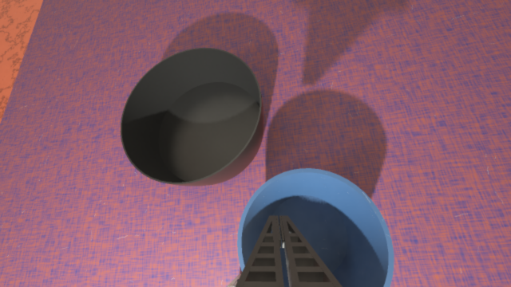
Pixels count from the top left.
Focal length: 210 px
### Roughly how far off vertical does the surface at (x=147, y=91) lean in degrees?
4

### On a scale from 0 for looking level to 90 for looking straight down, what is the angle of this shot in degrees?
68

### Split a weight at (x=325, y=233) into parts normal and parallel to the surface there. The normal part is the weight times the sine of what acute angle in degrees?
90

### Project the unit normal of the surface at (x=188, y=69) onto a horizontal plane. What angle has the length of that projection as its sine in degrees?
84

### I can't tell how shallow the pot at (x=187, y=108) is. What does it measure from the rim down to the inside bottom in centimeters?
6.9

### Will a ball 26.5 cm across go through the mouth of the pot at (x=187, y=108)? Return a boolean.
false

